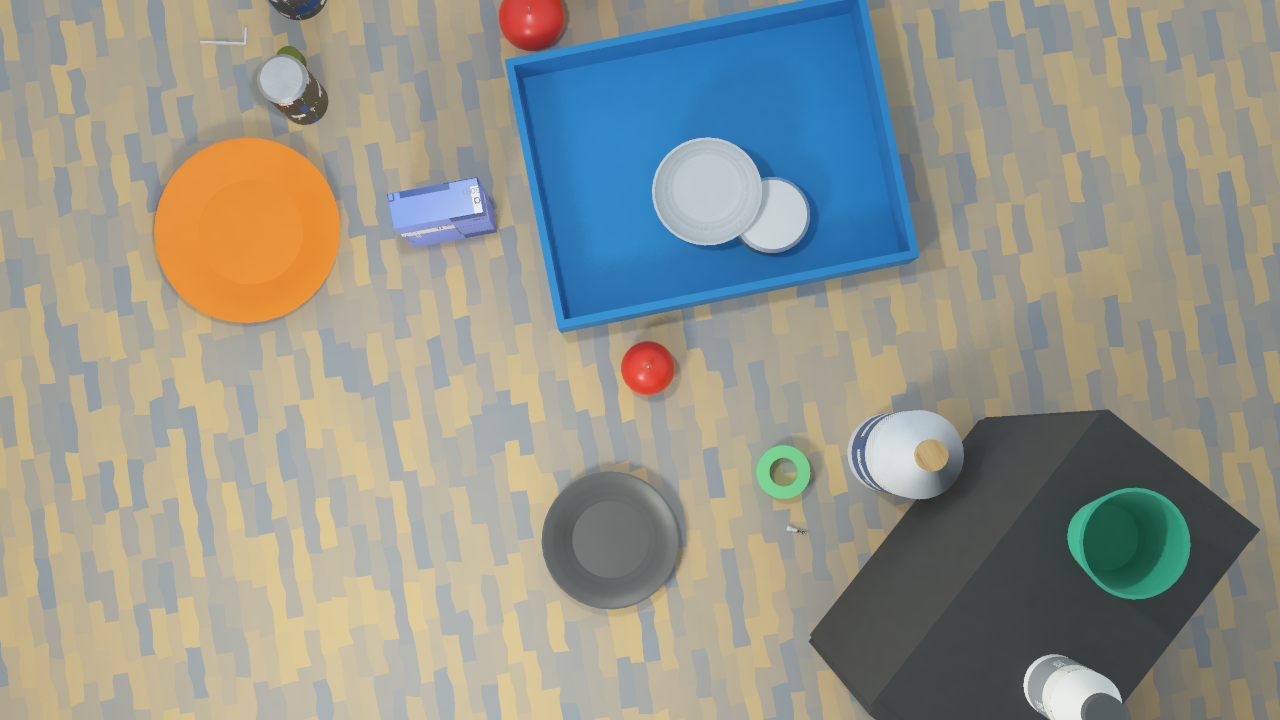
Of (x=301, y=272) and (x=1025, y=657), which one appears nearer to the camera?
(x=1025, y=657)

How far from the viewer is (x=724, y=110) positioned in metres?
1.983

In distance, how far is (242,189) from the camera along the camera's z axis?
197.8 centimetres

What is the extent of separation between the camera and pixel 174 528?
77.37 inches

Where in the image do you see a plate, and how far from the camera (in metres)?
(247,230), 1.976 metres

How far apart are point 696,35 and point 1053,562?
0.777 metres

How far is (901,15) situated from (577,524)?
68.2cm

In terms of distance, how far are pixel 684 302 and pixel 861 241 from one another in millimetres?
226

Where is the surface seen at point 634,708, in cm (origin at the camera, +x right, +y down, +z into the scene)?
(-0.6, 38.8, 195.6)

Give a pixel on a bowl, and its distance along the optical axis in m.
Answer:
[707,191], 1.940 m

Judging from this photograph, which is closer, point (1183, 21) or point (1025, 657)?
point (1025, 657)

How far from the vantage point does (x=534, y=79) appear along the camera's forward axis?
78.14 inches

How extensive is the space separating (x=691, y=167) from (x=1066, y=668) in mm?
776

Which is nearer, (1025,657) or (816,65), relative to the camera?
(1025,657)

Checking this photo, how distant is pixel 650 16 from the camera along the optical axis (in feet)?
6.532

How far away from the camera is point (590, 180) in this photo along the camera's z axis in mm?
1980

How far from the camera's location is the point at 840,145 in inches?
77.99

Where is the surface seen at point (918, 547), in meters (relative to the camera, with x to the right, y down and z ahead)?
(0.277, 0.187, 1.747)

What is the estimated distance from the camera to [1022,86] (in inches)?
78.23
